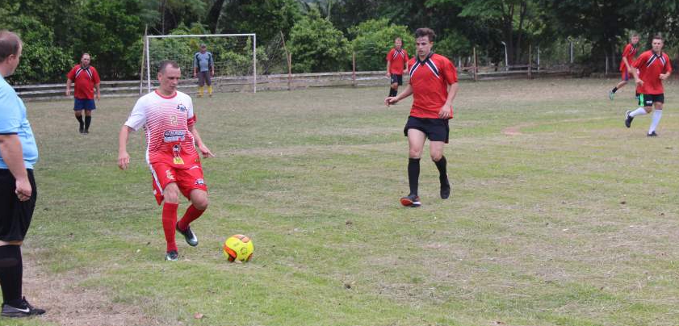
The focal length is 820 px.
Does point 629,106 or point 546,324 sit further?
point 629,106

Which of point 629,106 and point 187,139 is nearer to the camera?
point 187,139

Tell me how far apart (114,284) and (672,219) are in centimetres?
551

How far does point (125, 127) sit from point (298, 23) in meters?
34.0

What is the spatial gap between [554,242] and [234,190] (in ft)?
15.6

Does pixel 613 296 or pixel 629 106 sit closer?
pixel 613 296

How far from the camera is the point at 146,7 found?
43.3m

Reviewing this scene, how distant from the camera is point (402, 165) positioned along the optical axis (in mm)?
12805

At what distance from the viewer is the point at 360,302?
5.94 m

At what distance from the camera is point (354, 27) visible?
45.7 m

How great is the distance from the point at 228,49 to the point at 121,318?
32525 mm

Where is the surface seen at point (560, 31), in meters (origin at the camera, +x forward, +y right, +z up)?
(39.27, 10.54, 6.29)

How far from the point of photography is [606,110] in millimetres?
21186

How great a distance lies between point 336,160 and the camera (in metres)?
13.5

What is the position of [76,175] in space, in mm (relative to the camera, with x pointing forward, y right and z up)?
(12546, -4005, -190)

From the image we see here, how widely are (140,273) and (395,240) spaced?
8.06 feet

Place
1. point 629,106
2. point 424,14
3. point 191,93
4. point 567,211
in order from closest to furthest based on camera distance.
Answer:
point 567,211 < point 629,106 < point 191,93 < point 424,14

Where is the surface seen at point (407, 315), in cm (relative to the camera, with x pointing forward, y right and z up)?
(562, 46, -104)

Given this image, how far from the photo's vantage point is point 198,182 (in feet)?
24.0

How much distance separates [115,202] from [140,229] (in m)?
1.77

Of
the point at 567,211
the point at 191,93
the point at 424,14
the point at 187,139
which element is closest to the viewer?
the point at 187,139

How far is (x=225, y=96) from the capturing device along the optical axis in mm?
31802

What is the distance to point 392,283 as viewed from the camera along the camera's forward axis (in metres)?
6.42
